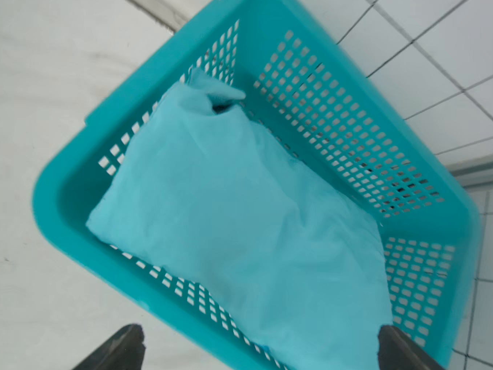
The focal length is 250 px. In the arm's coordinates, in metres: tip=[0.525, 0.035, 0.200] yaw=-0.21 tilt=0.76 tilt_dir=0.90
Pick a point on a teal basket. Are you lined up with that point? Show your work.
Teal basket: at (337, 105)
Spot straight below the gripper: (219, 300)
Gap right in the image ≈ 0.117 m
Gap up in the image ≈ 0.169 m
Image right, in the arm's axes = (cos(yaw), sin(yaw)) = (cos(-0.21), sin(-0.21)) = (0.978, -0.208)
Image up, in the arm's axes = (-sin(yaw), cos(yaw)) = (0.208, 0.978)
Move = gap right × image right + gap up × image up = 0.117 × (0.978, -0.208) + 0.169 × (0.208, 0.978) = (0.150, 0.141) m
Target = tip + move = (0.525, 0.035) + (0.150, 0.141) = (0.675, 0.176) m
Length of the move = √(0.150² + 0.141²) = 0.206 m
Lined up (within 0.02 m)? 0.206 ≥ 0.02, so no
